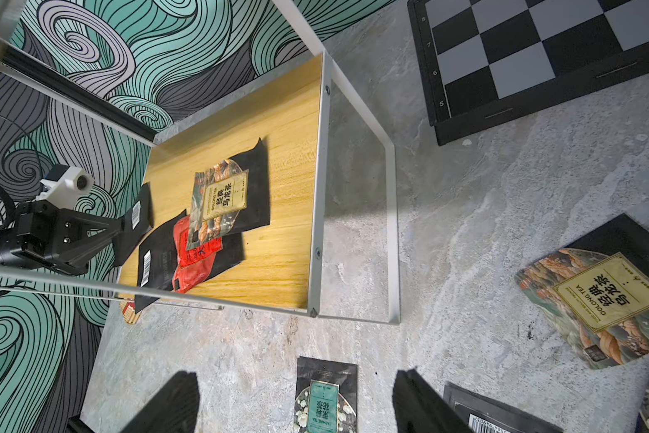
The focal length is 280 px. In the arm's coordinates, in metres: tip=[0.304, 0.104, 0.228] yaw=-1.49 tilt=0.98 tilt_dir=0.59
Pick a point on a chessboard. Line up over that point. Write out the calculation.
Chessboard: pixel (522, 43)
Spot straight below the gripper: (433, 354)
Gap right in the picture: about 0.120 m
Gap up in the picture: about 0.250 m
Picture right, in the arm's axes = (cos(yaw), sin(yaw)) = (cos(-1.49), sin(-1.49)) = (0.081, -0.997)
Picture up, in the arm's axes = (-sin(yaw), cos(yaw)) = (0.997, 0.081)
Move = gap right * picture right + gap up * picture up = 0.120 * (0.081, -0.997) + 0.250 * (0.997, 0.081) = (0.259, -0.099) m
Target = tip + move = (0.304, 0.104) + (0.259, -0.099) = (0.563, 0.005) m
Length of the move = sqrt(0.259^2 + (-0.099)^2) = 0.277 m
Lined up before the move (within 0.02 m)? 0.277 >= 0.02, so no
